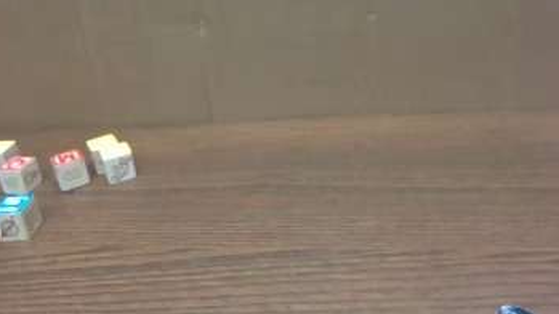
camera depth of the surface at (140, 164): 56.7cm
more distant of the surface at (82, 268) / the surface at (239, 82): The surface at (239, 82)
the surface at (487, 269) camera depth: 37.7cm
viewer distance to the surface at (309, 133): 59.8cm
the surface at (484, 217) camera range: 43.3cm
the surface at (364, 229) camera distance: 42.9cm
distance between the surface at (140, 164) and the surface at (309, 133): 19.4cm
